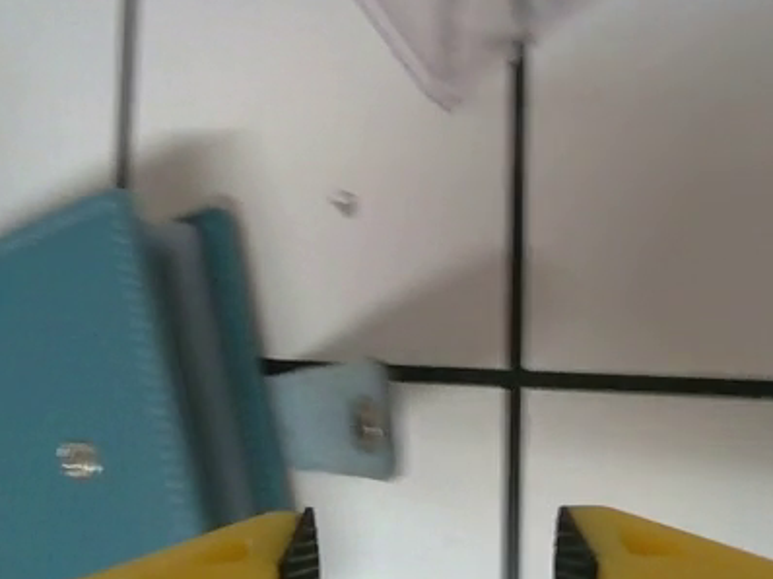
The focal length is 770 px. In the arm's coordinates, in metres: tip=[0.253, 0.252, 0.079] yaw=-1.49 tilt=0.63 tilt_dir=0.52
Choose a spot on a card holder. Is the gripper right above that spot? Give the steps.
Card holder: at (90, 393)
Spot straight below the gripper: (533, 461)
Gap right in the image ≈ -0.087 m
Gap up in the image ≈ 0.015 m
Image right, in the arm's axes = (cos(yaw), sin(yaw)) = (cos(-1.49), sin(-1.49)) = (0.081, -0.997)
Image up, in the arm's axes = (-sin(yaw), cos(yaw)) = (0.997, 0.081)
Move = gap right × image right + gap up × image up = -0.087 × (0.081, -0.997) + 0.015 × (0.997, 0.081) = (0.008, 0.088) m
Goal = tip + move = (0.253, 0.252) + (0.008, 0.088) = (0.261, 0.340) m
Distance to move = √(0.008² + 0.088²) = 0.088 m
Lined up (within 0.02 m)? 0.088 ≥ 0.02, so no
